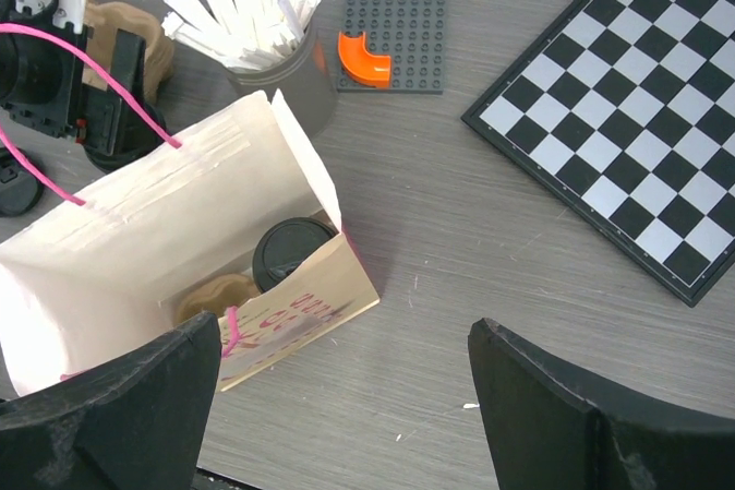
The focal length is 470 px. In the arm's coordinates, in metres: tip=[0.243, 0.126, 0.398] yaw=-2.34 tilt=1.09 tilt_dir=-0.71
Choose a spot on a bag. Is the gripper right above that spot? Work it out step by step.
Bag: pixel (94, 275)
Going straight down, the gripper lands at: (387, 355)
Offset right in the image: about -0.231 m
Offset up in the image: about 0.060 m
Image right, in the arm's axes = (cos(yaw), sin(yaw)) = (cos(-2.34), sin(-2.34)) = (-0.696, -0.718)
Image up, in the arm's axes = (-sin(yaw), cos(yaw)) = (0.718, -0.696)
Move = offset right * image right + offset up * image up = -0.231 * (-0.696, -0.718) + 0.060 * (0.718, -0.696) = (0.204, 0.124) m
New position = tip + move = (0.243, 0.126) + (0.204, 0.124) = (0.447, 0.250) m
Distance to move = sqrt(0.204^2 + 0.124^2) = 0.239 m
Lined up (within 0.02 m)? 0.239 >= 0.02, so no
